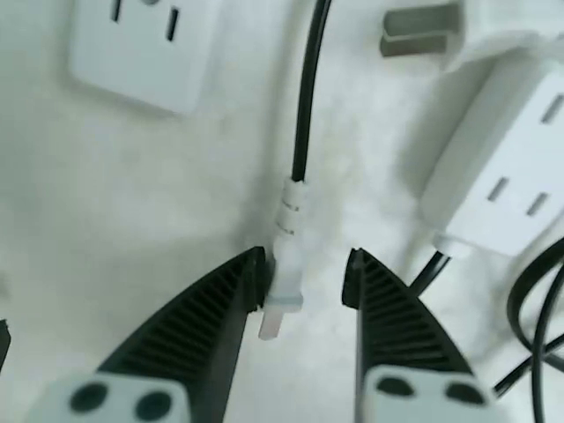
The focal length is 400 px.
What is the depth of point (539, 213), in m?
0.10
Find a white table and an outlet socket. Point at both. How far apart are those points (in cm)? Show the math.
White table: pixel (132, 219), depth ≈ 13.0 cm
Outlet socket: pixel (145, 48), depth ≈ 9.6 cm
Difference across the image ≈ 4.5 cm
Depth difference = 13.0 - 9.6 = 3.4 cm
Total distance = √(difference across the image² + depth difference²) = √(4.5² + 3.4²) = 5.6 cm
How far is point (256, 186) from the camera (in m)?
0.12
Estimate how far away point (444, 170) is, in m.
0.11
